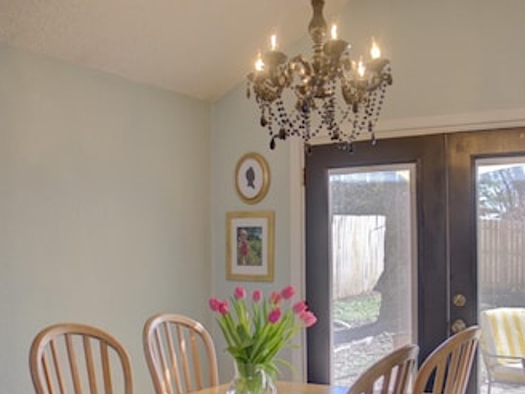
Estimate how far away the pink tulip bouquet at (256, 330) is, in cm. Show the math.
Endpoints: (216, 320), (317, 320)
Real span ≈ 30.4 cm
Span in the image = 317 - 216 = 101 px
Focal length ≈ 680 px
Distance = focal length * real span / span in the image = 680 * 30.4 / 101 = 204.7 cm
